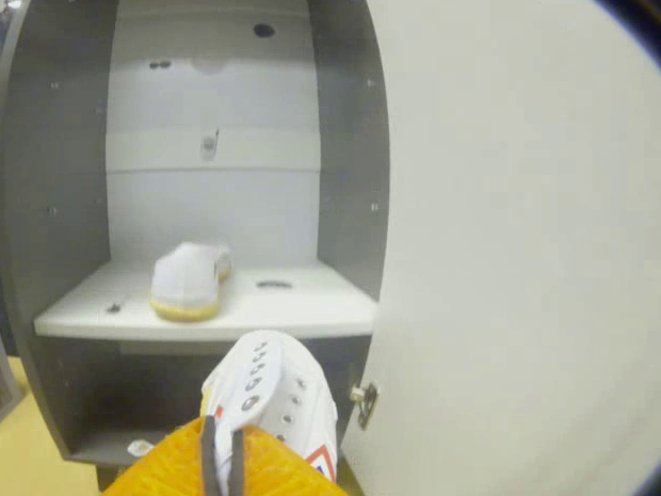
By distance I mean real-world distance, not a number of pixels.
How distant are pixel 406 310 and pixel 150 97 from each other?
18.69 inches

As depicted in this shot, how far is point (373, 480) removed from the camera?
0.286 m

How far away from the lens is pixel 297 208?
1.745 ft

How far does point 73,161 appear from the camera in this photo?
1.032ft

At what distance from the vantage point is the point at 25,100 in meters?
0.198

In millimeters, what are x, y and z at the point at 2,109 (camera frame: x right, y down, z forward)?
(-246, -146, 167)

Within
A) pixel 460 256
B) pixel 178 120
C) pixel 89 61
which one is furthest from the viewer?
pixel 178 120

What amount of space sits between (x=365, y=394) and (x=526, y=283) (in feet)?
0.766

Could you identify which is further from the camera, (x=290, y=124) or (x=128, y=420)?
(x=290, y=124)

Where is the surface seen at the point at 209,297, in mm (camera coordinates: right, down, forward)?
(-96, 45, 265)

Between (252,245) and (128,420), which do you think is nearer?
(128,420)

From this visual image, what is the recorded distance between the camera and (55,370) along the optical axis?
10.15 inches

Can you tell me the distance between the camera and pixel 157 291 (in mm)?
251

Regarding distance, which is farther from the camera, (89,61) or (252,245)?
(252,245)

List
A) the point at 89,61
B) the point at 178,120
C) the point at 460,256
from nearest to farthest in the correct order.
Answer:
the point at 460,256, the point at 89,61, the point at 178,120

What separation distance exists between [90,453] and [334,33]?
69.6cm

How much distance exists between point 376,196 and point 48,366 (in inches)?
15.38

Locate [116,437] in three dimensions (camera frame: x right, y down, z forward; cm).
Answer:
(-24.8, 27.1, 31.0)

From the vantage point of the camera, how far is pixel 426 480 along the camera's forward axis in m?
0.216

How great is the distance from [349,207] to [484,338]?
26.3 cm

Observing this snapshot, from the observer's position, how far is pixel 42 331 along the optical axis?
0.229m

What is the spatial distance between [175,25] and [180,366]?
66.7 cm

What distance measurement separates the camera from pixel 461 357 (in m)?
0.221
